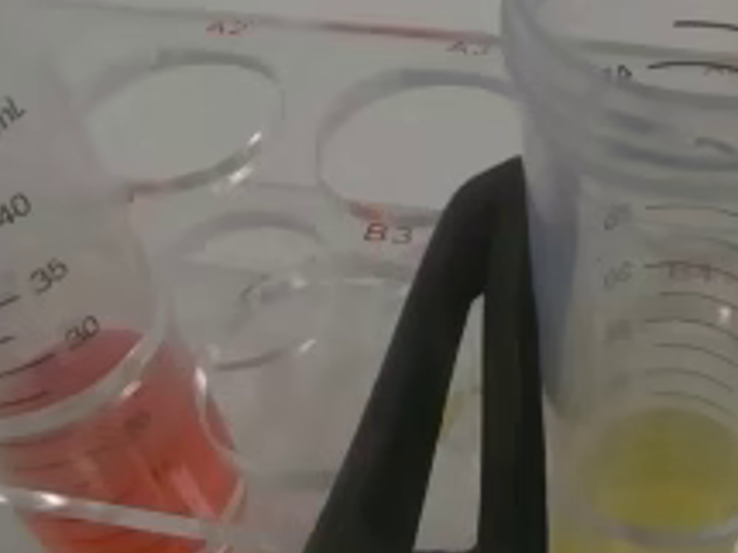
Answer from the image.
### Compute the depth of point <90, 451> in camera coordinates.
Options: 0.14 m | 0.29 m
0.14 m

### What is the direct line distance between point <252, 73> and point <722, 461>?
Options: 0.31 m | 0.18 m | 0.11 m
0.18 m

### how far apart point <657, 427> and point <90, 451>
Options: 0.12 m | 0.07 m
0.07 m

### Depth to point <554, 204>, please.
Options: 0.34 m | 0.18 m | 0.05 m | 0.10 m
0.10 m

